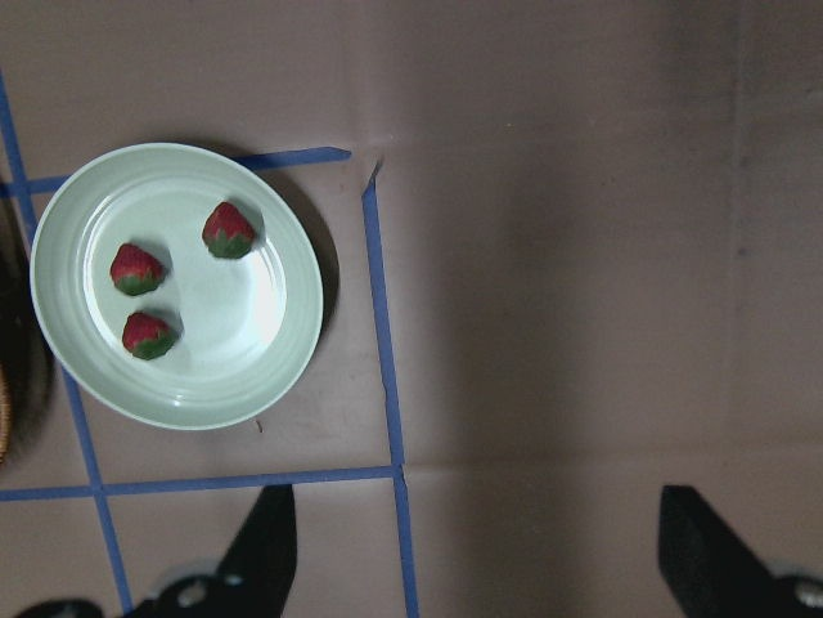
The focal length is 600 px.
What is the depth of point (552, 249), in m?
0.410
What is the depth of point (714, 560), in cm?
10.6
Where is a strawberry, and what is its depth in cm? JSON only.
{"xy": [229, 234], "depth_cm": 39.6}
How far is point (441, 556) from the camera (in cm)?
48.3
